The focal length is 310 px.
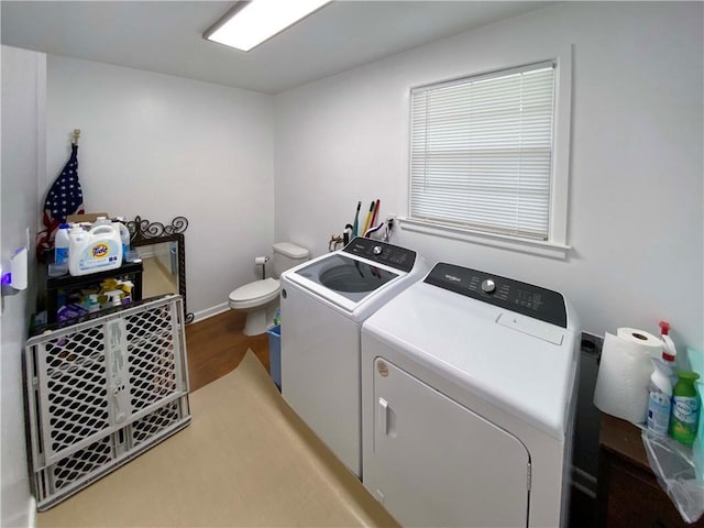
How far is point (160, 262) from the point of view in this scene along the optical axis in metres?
2.92

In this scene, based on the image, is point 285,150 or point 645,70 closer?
point 645,70

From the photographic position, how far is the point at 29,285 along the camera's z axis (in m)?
1.69

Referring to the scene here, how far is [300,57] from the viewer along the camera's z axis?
2289 millimetres

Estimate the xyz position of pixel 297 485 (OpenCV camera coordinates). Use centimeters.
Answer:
(-28, 115, 162)

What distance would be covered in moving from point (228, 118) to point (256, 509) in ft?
10.7

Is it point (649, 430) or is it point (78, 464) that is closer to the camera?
point (649, 430)

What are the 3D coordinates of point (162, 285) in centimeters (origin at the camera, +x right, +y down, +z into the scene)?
(-178, 20, 292)

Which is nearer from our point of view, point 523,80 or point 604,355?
point 604,355

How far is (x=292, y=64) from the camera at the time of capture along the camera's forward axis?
244 cm

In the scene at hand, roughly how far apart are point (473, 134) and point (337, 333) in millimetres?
1419

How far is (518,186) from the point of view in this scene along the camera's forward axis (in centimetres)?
173

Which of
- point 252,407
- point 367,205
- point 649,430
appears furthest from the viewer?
point 367,205

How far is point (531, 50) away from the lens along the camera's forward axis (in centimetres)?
160

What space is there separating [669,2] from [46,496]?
3407 mm

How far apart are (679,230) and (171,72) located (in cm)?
355

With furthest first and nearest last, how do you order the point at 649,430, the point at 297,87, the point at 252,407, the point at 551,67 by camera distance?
the point at 297,87
the point at 252,407
the point at 551,67
the point at 649,430

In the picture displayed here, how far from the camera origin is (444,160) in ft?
6.66

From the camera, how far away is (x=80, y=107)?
2.36 meters

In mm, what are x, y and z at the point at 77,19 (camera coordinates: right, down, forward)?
(-1517, -1353, 1726)

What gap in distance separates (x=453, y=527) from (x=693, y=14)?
2101 mm

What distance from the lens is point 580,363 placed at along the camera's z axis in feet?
5.08

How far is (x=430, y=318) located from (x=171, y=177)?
2752 mm
